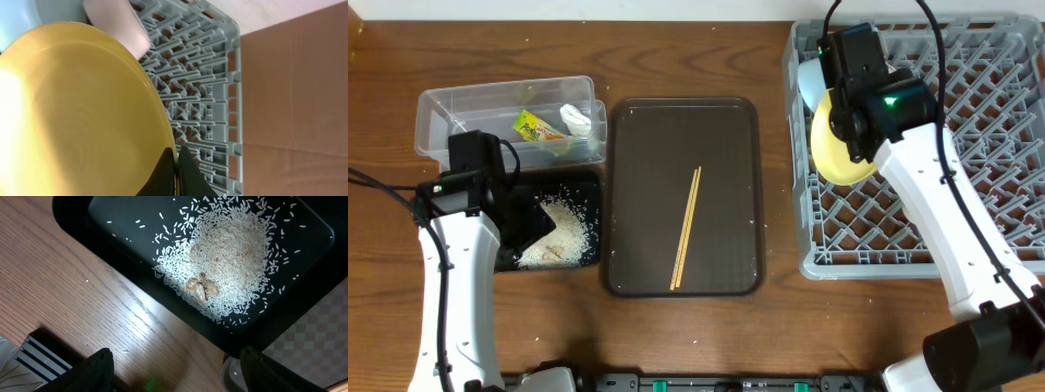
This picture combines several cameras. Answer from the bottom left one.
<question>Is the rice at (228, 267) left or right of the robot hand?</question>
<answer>Right, no doubt.</answer>
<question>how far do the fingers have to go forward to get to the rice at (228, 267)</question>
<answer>The rice at (228, 267): 13.3 centimeters.</answer>
